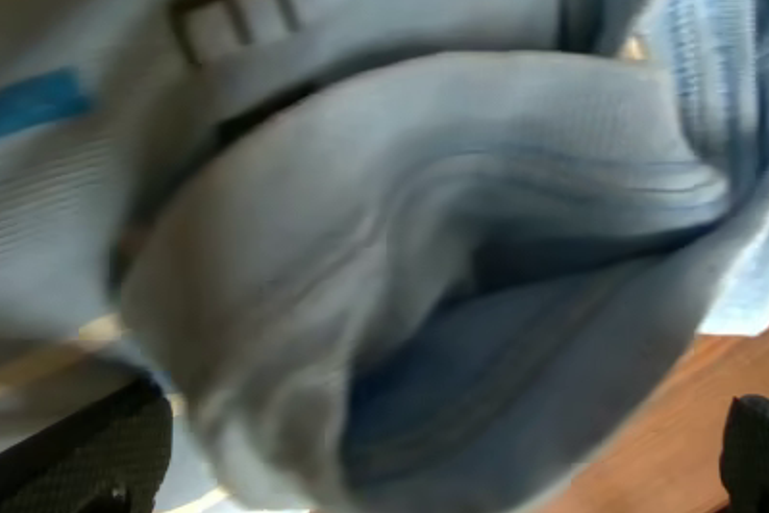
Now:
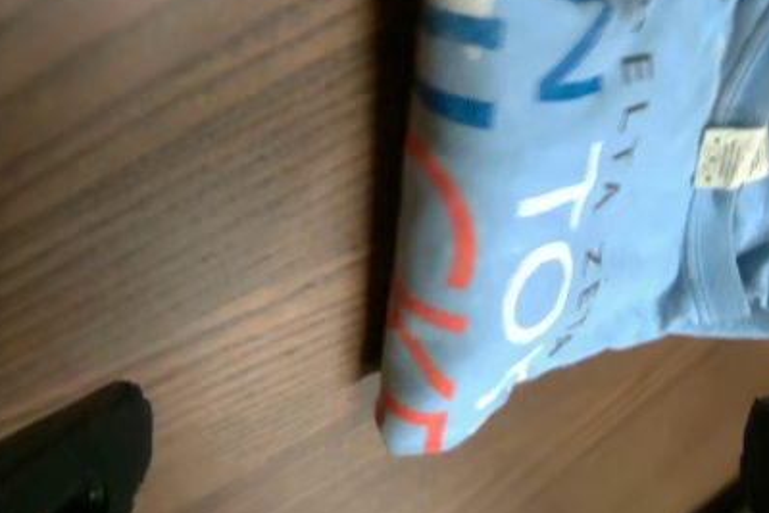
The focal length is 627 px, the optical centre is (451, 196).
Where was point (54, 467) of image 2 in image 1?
on the gripper
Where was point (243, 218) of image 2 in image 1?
out of view
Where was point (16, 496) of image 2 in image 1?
on the gripper
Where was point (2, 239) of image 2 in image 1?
out of view
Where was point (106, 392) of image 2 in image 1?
on the gripper
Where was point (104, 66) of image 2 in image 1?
out of view
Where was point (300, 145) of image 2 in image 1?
out of view
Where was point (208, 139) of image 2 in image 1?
out of view
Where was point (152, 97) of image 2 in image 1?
out of view
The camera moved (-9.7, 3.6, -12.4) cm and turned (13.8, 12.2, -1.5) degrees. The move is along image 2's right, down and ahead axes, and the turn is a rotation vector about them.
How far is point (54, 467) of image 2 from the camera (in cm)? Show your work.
Match in image 1: it moves with the camera, so can't triangulate
Depth by eye: about 7.3 cm
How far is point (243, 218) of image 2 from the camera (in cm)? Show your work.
Match in image 1: out of view, so can't triangulate
Depth by eye: about 19.3 cm
